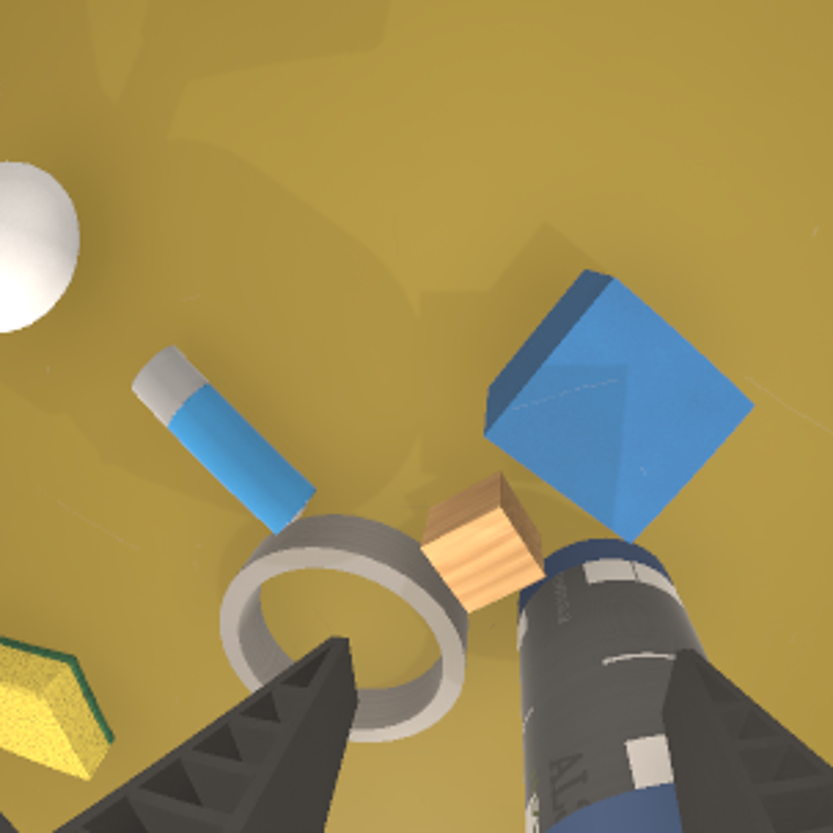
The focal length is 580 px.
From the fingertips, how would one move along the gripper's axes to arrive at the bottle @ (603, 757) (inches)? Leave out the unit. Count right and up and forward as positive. [+0.8, -0.8, -0.1]
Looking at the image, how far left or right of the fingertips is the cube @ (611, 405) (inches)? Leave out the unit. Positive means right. +0.9
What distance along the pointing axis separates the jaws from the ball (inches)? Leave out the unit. 1.4
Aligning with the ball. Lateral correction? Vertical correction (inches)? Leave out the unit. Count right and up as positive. [-5.9, +3.8]
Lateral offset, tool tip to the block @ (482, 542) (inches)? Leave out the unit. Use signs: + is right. -0.4
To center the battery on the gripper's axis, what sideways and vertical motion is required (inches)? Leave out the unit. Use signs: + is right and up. [-3.7, +1.1]
